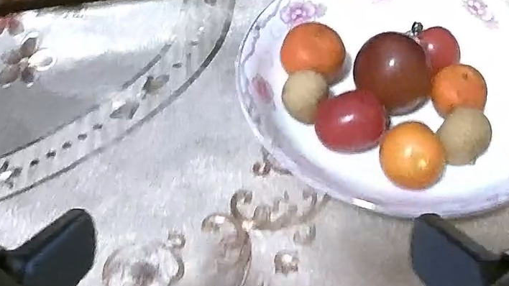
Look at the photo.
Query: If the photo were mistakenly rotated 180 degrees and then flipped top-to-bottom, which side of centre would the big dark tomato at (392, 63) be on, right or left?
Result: left
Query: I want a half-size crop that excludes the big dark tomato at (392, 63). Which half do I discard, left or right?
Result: right
